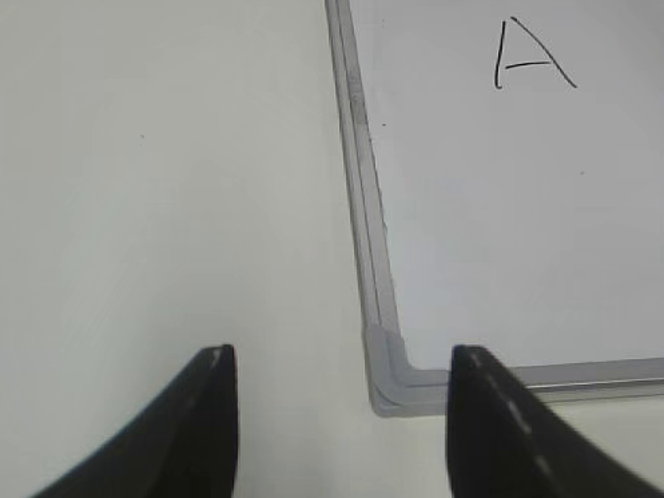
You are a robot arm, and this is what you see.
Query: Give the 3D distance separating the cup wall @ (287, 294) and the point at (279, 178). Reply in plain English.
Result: I don't see the cup wall anywhere in the frame.
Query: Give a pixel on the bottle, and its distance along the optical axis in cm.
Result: I'd need a view that shows the bottle, and this one doesn't.
